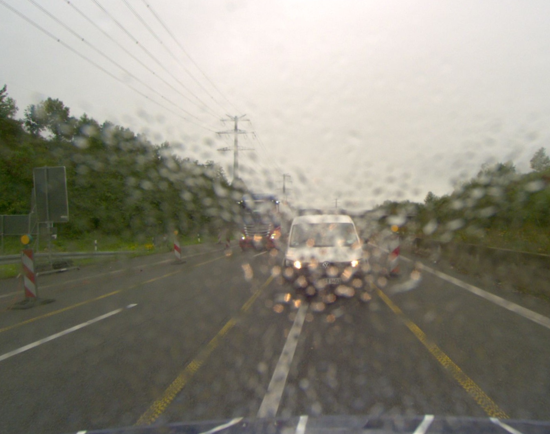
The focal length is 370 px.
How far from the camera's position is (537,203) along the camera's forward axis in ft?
181

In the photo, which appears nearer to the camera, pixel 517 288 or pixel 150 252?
pixel 517 288

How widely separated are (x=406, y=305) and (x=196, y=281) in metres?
6.77

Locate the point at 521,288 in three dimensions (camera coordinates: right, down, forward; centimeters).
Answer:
(535, 156, 757)

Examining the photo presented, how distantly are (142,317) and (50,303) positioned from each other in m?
3.39

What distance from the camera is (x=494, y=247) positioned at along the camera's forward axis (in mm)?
10411

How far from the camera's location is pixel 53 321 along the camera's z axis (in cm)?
726

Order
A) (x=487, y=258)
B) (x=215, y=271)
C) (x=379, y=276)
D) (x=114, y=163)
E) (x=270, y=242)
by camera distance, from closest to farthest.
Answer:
(x=487, y=258)
(x=379, y=276)
(x=215, y=271)
(x=270, y=242)
(x=114, y=163)

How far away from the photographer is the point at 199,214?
51849 millimetres

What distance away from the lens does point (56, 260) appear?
1634cm

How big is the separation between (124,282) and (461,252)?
1095 centimetres

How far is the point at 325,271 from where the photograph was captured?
6688 mm

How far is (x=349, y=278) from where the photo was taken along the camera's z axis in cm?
688

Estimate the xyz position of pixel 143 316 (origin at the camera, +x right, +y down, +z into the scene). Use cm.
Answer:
(-249, 193, 729)

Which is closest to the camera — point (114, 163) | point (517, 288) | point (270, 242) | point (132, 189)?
point (517, 288)

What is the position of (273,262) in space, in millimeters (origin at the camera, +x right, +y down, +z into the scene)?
(31, 2087, 16822)

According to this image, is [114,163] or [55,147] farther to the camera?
[114,163]

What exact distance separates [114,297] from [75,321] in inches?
93.8

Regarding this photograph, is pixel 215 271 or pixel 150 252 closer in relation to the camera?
pixel 215 271

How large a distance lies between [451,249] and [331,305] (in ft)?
24.6

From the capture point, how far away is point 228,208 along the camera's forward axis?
227ft

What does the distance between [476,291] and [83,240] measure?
32746 mm

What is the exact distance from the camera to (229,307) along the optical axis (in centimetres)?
779
